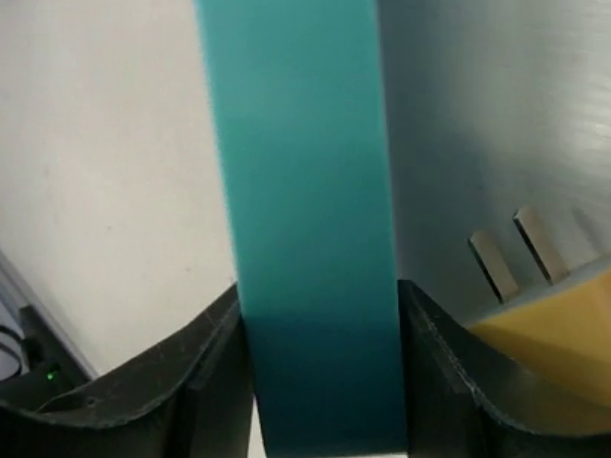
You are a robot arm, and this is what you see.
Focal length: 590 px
Q: Tell me the distance from the viewpoint to the spot at pixel (355, 2). Answer in cm.
A: about 10.0 centimeters
Q: Let me know the depth of the spot at pixel (456, 346). Answer in cm.
A: about 9.7 centimeters
Q: Estimate the camera's range to the spot at pixel (351, 104). Answer in cm.
A: about 10.4 centimeters
Q: What margin of depth does the spot at pixel (90, 77) have over the spot at pixel (430, 316) in cm?
A: about 17.8 centimeters
Q: Are the camera and the spot at pixel (126, 315) separated by more than 84 centimeters? Write 1 for yes and 0 for no.
A: 0
Q: For this image, is the spot at pixel (2, 237) less than 30 centimeters away from the camera? Write 1 for yes and 0 for no.
A: 0
Q: Any idea how far the spot at pixel (126, 315) is from the spot at pixel (355, 2) in cm?
A: about 29.1 centimeters
